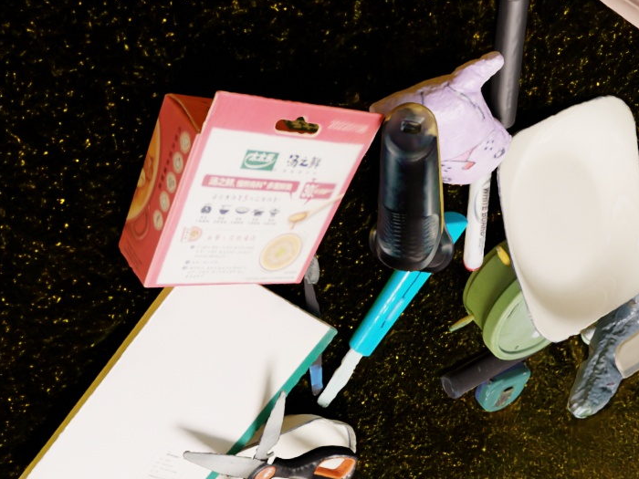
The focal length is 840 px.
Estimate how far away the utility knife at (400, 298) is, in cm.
68.1
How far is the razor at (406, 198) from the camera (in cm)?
53.5
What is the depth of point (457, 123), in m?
0.523
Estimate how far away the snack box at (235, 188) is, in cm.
48.2
